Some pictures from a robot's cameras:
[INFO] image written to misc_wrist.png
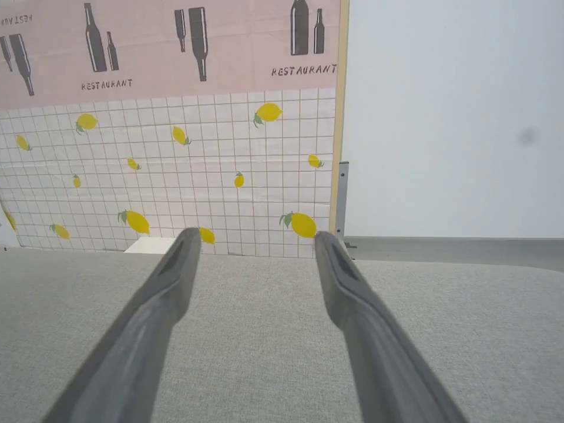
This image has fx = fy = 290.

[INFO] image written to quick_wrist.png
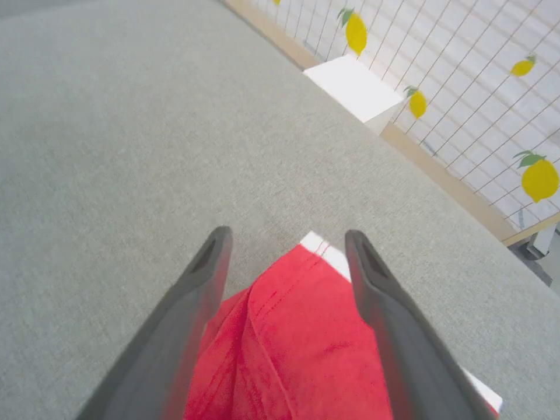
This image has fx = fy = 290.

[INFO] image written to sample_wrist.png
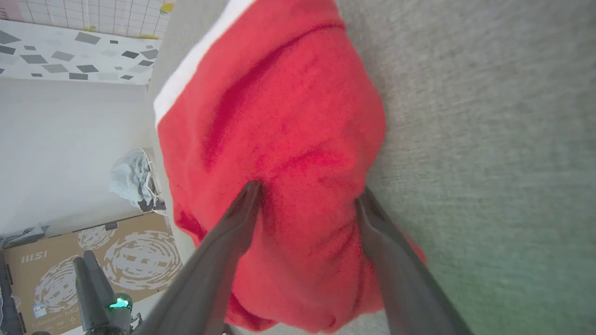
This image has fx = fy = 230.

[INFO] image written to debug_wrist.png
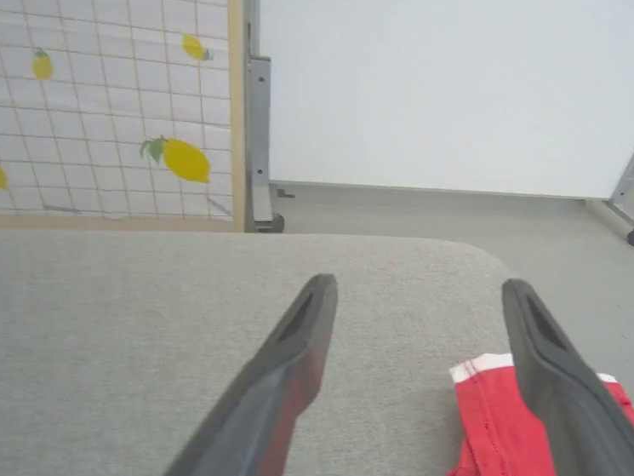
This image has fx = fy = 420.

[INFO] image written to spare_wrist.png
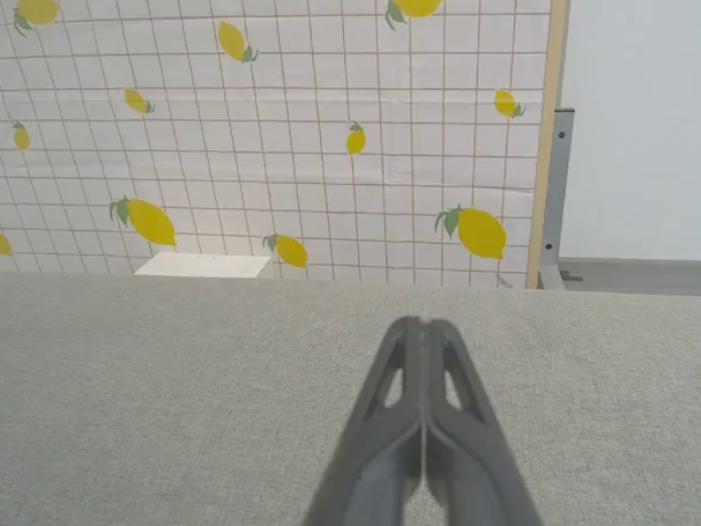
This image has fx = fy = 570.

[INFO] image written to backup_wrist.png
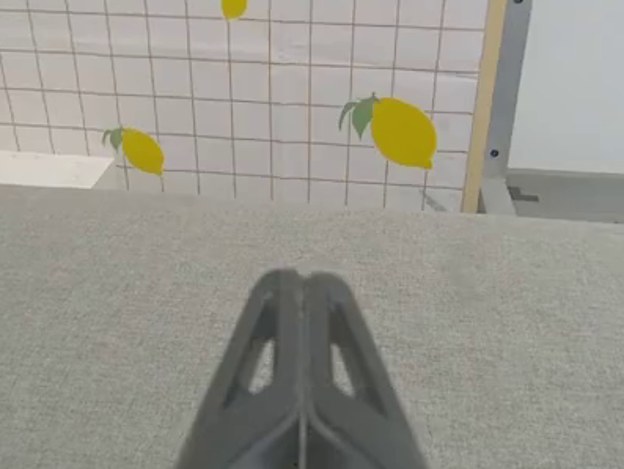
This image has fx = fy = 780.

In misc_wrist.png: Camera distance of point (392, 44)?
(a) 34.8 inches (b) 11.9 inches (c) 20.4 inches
(a) 34.8 inches

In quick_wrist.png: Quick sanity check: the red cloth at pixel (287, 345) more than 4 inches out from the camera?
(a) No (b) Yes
(b) Yes

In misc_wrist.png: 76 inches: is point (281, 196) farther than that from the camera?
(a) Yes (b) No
(b) No

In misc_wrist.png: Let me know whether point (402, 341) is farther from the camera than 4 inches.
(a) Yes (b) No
(b) No

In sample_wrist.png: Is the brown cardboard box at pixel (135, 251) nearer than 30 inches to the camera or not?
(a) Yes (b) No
(b) No

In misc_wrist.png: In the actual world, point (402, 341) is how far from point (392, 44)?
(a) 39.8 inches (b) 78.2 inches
(a) 39.8 inches

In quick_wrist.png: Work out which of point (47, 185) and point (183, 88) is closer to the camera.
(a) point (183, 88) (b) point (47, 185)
(b) point (47, 185)

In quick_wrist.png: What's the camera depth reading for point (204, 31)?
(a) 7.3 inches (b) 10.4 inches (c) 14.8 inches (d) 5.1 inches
(c) 14.8 inches

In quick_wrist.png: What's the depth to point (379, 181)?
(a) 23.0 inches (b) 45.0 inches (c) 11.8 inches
(c) 11.8 inches

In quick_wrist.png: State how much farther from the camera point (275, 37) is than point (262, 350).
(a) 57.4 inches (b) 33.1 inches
(b) 33.1 inches

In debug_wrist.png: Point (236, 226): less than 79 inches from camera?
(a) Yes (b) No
(a) Yes

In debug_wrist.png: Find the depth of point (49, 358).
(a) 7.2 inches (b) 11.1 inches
(b) 11.1 inches

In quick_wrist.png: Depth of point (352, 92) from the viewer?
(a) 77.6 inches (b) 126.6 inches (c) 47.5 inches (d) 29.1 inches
(d) 29.1 inches

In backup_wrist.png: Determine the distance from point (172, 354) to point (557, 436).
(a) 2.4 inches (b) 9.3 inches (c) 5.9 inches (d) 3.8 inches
(c) 5.9 inches

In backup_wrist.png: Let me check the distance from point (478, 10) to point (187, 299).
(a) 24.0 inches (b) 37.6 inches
(a) 24.0 inches

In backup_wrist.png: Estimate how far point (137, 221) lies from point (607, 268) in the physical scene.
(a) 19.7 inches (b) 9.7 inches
(b) 9.7 inches

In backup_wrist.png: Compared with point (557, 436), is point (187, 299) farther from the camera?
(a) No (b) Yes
(b) Yes

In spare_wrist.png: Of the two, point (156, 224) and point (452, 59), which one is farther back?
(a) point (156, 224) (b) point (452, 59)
(a) point (156, 224)

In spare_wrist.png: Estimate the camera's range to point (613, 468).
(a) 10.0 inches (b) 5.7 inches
(a) 10.0 inches

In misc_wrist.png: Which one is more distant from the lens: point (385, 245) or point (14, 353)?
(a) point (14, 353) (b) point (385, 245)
(b) point (385, 245)

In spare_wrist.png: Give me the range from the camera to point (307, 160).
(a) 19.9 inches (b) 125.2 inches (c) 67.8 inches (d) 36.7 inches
(d) 36.7 inches

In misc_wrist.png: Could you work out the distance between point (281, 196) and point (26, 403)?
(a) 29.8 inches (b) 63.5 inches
(a) 29.8 inches

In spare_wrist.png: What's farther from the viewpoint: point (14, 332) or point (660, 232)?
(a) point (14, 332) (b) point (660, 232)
(b) point (660, 232)

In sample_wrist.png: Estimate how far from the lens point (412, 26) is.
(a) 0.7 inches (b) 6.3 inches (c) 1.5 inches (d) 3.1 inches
(d) 3.1 inches

